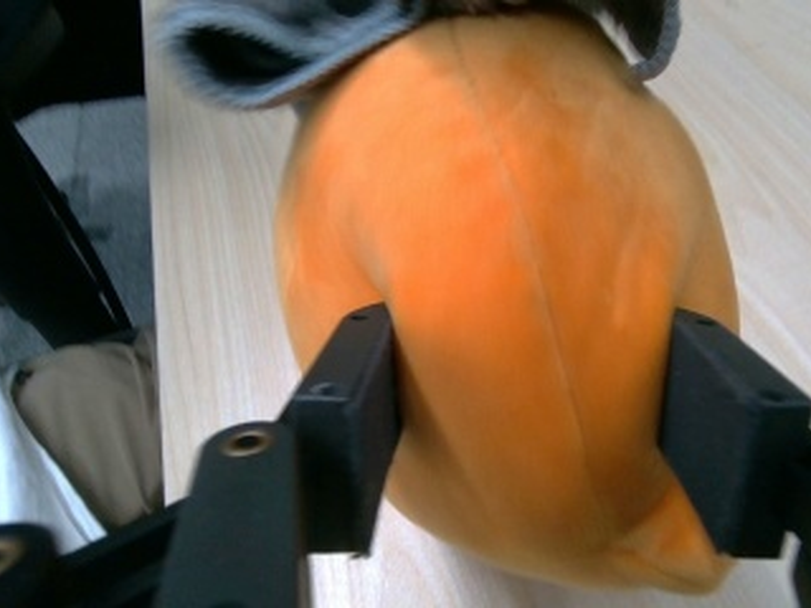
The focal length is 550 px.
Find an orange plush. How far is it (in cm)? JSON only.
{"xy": [495, 209], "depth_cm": 8.3}
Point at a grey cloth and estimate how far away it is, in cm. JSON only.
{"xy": [257, 49], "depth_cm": 12.4}
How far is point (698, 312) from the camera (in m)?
0.101
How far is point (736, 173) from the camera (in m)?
0.251
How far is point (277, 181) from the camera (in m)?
0.272
